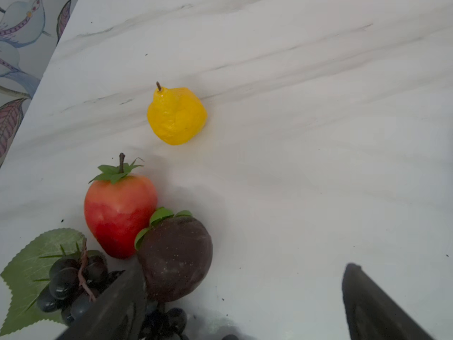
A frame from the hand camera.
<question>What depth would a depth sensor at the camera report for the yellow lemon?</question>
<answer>21.9 centimetres.</answer>
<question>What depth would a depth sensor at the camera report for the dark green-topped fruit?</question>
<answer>17.7 centimetres.</answer>
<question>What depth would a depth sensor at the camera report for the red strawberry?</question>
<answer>19.5 centimetres.</answer>
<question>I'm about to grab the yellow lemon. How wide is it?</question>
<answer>5.4 centimetres.</answer>
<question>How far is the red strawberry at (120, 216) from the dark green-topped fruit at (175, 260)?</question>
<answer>5.9 centimetres.</answer>
